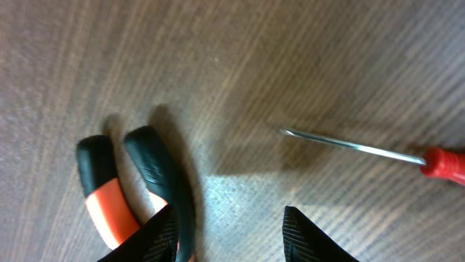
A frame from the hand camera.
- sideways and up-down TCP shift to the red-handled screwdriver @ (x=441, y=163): right by 7.2 cm, then up by 2.8 cm
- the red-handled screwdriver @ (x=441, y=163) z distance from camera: 8.0 cm
